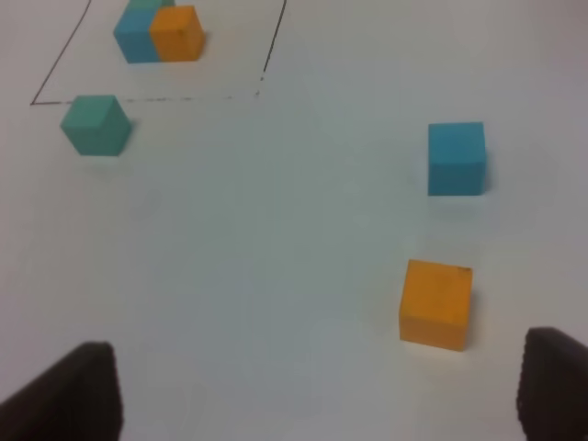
> Is the teal-green block near <96, 125> to the gripper's left or to its right?
left
> Gripper needs to go left or right to reach the orange block near <436, 304>?
right
> Determine the axial distance between the fingertips and the teal-green block near <96, 125>.
about 40.2cm
> how far left or right do the fingers have to go to be in line with the blue block near <457, 159>
right by 11.7cm
> Quick one: depth of the blue block near <457, 159>?
about 40.6cm
